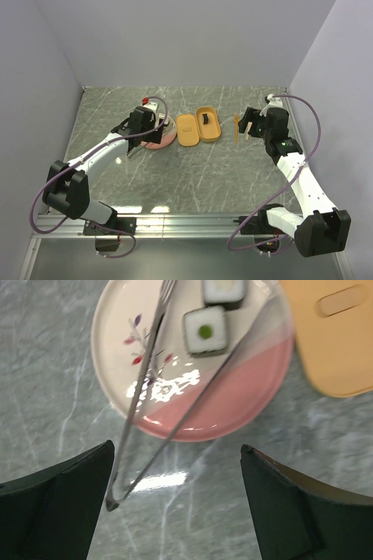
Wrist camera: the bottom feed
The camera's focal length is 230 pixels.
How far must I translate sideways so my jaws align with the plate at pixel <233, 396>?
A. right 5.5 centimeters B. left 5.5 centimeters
A
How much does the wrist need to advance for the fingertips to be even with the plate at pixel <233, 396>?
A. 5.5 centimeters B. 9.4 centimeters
B
